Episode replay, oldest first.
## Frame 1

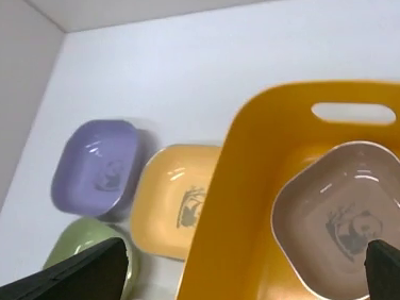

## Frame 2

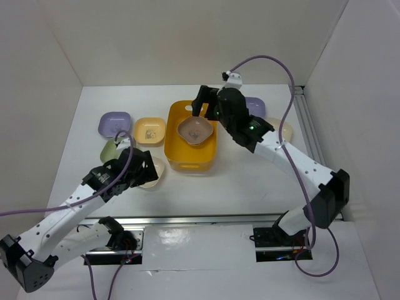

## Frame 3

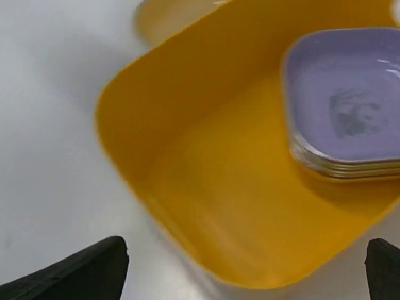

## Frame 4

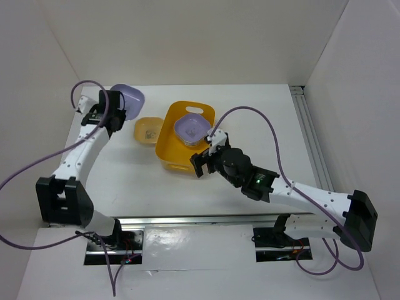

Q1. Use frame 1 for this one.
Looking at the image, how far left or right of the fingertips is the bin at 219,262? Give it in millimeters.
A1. left by 36 mm

